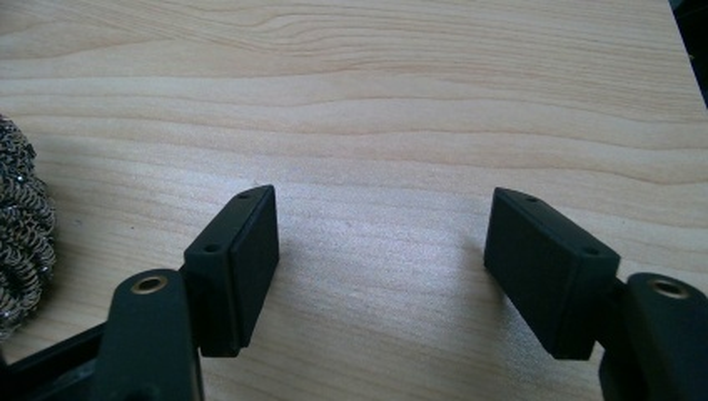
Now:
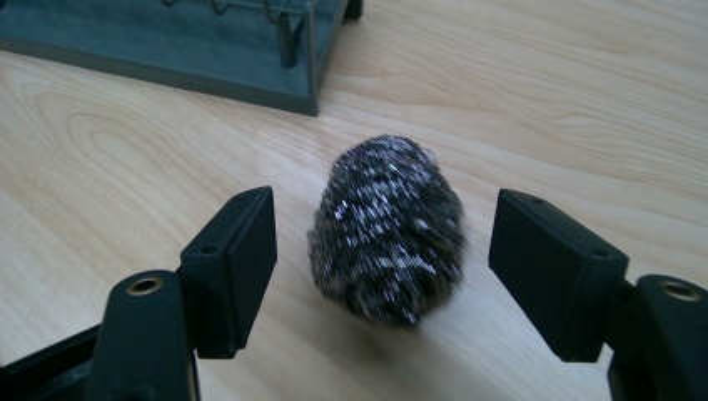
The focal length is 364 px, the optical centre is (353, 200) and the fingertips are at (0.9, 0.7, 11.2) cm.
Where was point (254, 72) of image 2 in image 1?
out of view
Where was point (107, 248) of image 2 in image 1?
out of view
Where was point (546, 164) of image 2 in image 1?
[241, 80]
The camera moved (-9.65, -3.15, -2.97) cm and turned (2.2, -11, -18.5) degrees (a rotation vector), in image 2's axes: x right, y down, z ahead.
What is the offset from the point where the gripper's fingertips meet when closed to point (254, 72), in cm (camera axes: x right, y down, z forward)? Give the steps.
Match in image 1: out of view, so can't triangulate
Estimated depth ≈ 19.0 cm
Right of the camera = (x − centre x) × depth / focal length = (254 − 353) × 19.0 / 364 = -5.2 cm
Down from the camera = (y − centre y) × depth / focal length = (72 − 200) × 19.0 / 364 = -6.7 cm
Offset = (right, down, depth) − fingertips = (-5.2, -6.7, 19.0) − (0.9, 0.7, 11.2) = (-6.1, -7.4, 7.8) cm
Between the fingers? no
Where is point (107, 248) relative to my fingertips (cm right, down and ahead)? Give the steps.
Match in image 1: out of view, so can't triangulate
Estimated depth ≈ 15.8 cm
Right of the camera = (x − centre x) × depth / focal length = (107 − 353) × 15.8 / 364 = -10.7 cm
Down from the camera = (y − centre y) × depth / focal length = (248 − 200) × 15.8 / 364 = 2.1 cm
Offset = (right, down, depth) − fingertips = (-10.7, 2.1, 15.8) − (0.9, 0.7, 11.2) = (-11.6, 1.4, 4.6) cm
Between the fingers? no
